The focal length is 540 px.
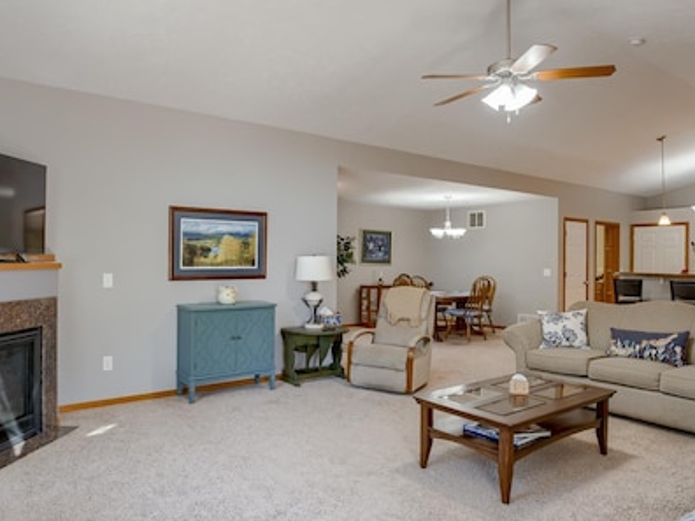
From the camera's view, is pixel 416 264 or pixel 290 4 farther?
pixel 416 264

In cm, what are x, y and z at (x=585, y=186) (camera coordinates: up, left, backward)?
(121, -389, -926)

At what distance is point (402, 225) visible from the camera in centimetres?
1046

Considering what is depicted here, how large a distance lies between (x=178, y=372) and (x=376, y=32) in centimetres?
320

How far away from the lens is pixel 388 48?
4.19 m

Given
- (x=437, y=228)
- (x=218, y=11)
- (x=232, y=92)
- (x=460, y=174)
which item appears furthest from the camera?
(x=437, y=228)

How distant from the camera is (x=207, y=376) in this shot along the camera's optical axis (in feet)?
14.7

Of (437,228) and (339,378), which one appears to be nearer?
(339,378)

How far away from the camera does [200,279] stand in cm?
480

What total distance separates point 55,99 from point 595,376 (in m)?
4.66

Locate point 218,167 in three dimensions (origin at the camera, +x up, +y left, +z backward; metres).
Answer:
(0.85, 1.19, -4.87)

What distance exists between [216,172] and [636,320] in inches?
152

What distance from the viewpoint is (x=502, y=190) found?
7.79 metres

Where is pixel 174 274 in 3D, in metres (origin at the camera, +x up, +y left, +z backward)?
(-0.12, 1.52, -4.61)

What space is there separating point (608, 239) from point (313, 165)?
22.5 feet

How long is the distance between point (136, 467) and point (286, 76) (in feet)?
10.2

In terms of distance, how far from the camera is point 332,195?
18.6ft

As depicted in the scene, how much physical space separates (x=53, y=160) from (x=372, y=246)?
6.55 meters

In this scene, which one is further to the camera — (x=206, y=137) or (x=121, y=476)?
(x=206, y=137)

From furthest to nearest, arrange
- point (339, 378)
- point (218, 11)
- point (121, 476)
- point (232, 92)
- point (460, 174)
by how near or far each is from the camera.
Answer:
point (460, 174)
point (339, 378)
point (232, 92)
point (218, 11)
point (121, 476)

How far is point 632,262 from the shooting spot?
10.4 meters

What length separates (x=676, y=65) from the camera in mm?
4962

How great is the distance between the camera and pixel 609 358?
4.43 metres
